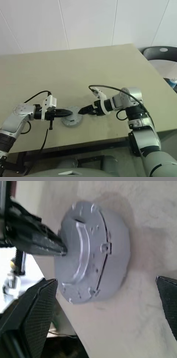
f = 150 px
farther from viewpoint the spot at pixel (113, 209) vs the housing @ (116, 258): the spot at pixel (113, 209)
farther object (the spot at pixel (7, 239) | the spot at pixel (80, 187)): the spot at pixel (80, 187)
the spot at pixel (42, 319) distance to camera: 72 mm
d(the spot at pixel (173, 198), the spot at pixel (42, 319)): 109 mm
